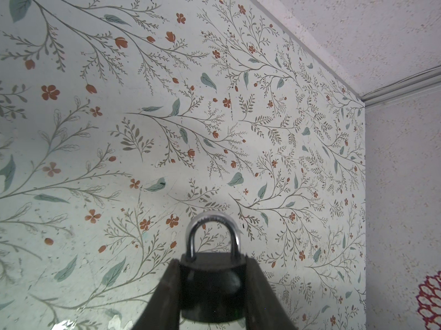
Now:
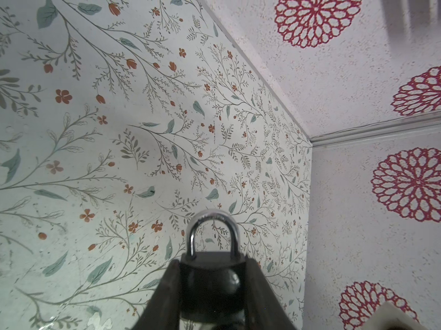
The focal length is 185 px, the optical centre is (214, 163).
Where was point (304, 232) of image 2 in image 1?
[361, 211]
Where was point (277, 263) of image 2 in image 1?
[327, 251]
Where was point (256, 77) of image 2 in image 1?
[280, 31]
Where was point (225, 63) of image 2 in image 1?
[237, 21]
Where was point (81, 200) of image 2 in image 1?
[84, 201]
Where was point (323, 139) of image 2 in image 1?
[381, 94]
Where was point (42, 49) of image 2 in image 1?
[21, 44]
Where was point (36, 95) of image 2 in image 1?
[21, 95]
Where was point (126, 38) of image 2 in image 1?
[112, 14]
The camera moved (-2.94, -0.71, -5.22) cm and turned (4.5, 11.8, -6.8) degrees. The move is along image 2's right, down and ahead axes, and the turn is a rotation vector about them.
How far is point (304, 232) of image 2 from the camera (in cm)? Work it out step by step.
In image 1: (361, 211)
Lens distortion: small
With the camera's turn undone = (361, 211) rotated by (-4.5, -11.8, 6.8) degrees = (303, 233)
Parallax in x = 303 − 304 = -1 px, too small to triangulate
Depth by eye ≈ 61.3 cm
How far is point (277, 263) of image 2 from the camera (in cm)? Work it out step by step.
In image 1: (327, 251)
Lens distortion: small, but non-square pixels can throw off triangulation
Depth by eye ≈ 48.9 cm
